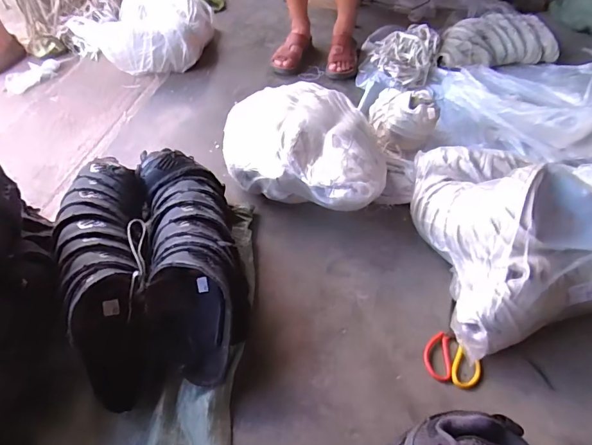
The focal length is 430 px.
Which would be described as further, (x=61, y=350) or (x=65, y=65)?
(x=65, y=65)

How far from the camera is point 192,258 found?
761mm

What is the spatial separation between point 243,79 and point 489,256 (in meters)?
1.10

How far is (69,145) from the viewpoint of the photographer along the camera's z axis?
1.28 m

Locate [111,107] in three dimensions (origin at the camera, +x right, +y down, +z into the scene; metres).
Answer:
(-0.619, -0.386, 1.430)

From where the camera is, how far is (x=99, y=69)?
62.36 inches

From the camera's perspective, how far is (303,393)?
2.671ft

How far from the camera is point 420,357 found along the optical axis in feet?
2.81

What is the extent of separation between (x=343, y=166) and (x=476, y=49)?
35.04 inches

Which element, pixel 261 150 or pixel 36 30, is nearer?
pixel 261 150

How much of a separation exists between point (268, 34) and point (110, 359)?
1.45m

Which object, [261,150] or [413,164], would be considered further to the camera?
[413,164]

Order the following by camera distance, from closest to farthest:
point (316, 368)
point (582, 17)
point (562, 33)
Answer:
point (316, 368) < point (582, 17) < point (562, 33)

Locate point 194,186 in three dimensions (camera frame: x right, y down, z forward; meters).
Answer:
(-0.211, -0.075, 0.892)

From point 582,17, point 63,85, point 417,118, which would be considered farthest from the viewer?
point 582,17

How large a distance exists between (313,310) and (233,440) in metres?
0.30

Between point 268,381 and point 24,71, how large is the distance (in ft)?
4.94

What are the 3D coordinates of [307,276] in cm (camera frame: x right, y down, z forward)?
(2.6, 12.5, 97.8)

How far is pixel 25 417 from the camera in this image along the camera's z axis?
0.69 meters

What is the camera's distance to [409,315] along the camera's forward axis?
91.6cm

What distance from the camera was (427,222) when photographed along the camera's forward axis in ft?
3.19

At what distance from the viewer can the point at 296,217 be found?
1.07 meters

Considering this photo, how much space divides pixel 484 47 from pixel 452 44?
121 mm
